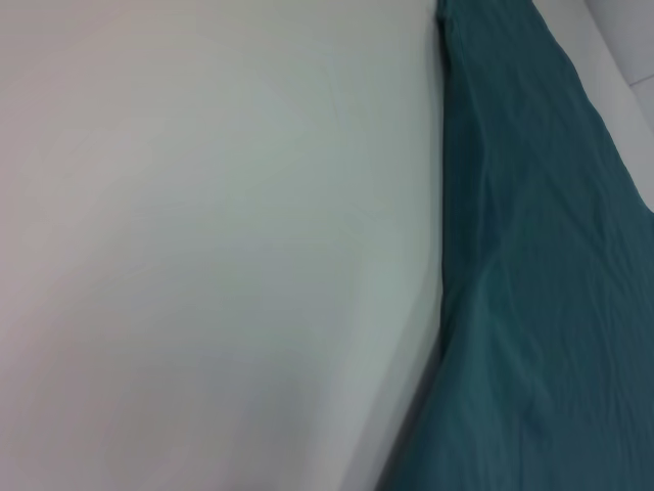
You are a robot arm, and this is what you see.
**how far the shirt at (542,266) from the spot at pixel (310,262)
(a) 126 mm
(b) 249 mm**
(b)

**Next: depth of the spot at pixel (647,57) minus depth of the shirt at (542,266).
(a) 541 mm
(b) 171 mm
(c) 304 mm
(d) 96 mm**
(a)

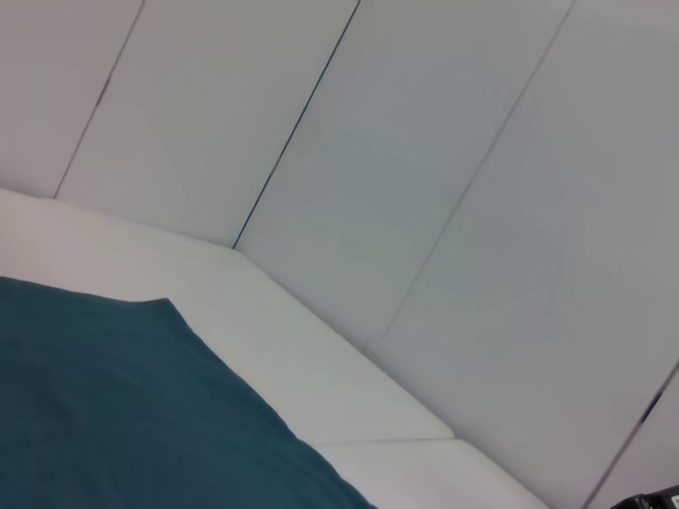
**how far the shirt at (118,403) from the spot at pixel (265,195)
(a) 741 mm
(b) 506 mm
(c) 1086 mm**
(a)

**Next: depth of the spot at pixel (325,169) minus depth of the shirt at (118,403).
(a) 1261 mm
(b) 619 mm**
(b)

